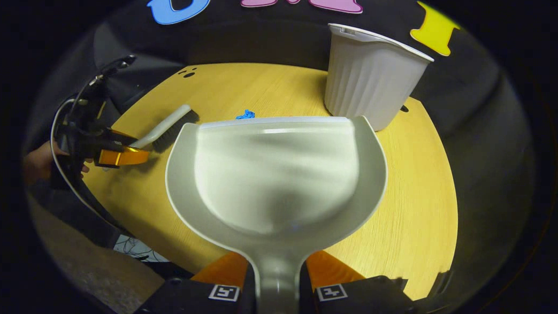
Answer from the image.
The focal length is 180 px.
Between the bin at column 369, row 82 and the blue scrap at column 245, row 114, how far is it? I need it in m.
That's roughly 0.278 meters.
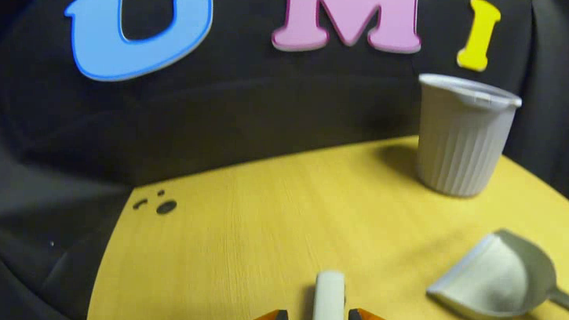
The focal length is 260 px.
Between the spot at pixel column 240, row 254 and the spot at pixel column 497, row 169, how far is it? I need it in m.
That's roughly 0.606 meters.
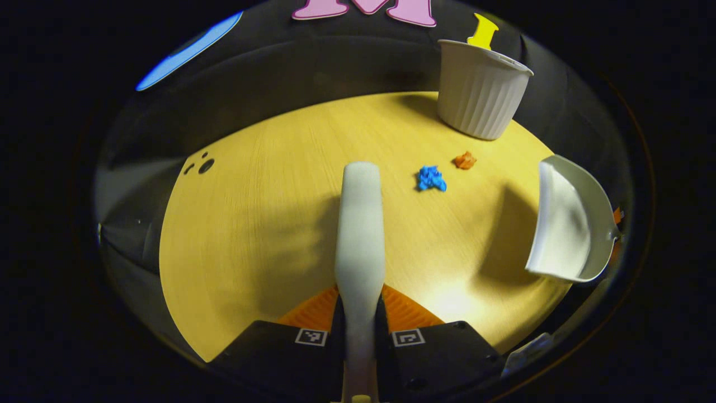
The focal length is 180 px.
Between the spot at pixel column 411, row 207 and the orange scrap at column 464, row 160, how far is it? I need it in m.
That's roughly 0.147 meters.
